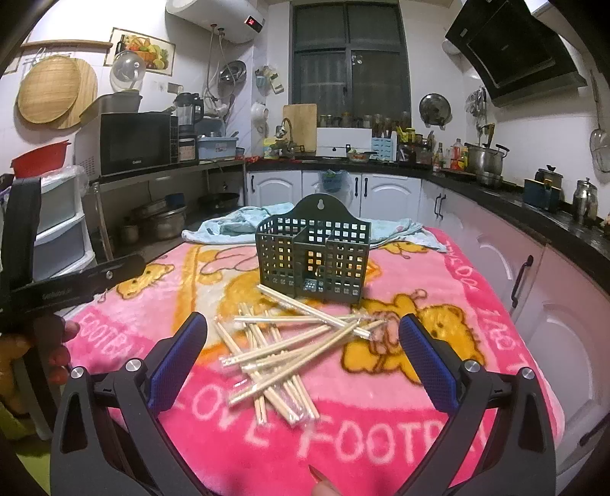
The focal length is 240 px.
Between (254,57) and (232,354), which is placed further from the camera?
(254,57)

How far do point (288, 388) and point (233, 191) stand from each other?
1.708 m

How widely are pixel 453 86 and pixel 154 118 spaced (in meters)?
2.287

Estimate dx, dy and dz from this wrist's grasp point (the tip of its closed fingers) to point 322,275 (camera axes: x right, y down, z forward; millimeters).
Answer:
(29, 2, 237)

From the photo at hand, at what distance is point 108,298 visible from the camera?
353mm

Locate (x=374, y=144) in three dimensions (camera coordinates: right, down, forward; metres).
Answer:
(0.625, -0.924, 1.820)

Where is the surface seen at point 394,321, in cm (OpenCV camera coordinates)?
(13.8, 10.7, 32.5)

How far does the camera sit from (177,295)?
1.270ft

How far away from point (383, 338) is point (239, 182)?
1.643 m

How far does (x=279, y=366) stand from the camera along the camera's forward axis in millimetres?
246

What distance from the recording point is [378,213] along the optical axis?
1528 mm

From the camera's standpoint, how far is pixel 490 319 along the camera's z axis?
29.2 cm

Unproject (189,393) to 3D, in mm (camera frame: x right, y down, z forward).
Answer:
(-128, 160, 205)

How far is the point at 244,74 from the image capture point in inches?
61.08

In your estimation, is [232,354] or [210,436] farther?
[232,354]

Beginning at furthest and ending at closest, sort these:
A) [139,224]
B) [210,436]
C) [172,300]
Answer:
[139,224] → [172,300] → [210,436]

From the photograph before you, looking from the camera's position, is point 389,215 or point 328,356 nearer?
point 328,356

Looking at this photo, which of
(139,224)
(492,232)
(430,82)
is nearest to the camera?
(492,232)

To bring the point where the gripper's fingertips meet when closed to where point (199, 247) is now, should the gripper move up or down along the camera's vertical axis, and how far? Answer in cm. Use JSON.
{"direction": "up", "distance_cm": 4.7}

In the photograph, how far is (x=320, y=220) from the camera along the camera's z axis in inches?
15.92

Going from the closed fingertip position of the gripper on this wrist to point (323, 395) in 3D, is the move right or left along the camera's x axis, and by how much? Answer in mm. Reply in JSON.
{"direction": "right", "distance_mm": 21}

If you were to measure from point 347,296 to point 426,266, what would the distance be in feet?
0.808

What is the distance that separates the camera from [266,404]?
0.202 m

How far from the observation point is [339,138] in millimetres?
1908

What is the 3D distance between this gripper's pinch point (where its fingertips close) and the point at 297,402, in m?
0.138

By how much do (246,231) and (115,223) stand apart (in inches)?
36.66

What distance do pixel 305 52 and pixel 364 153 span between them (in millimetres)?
1345
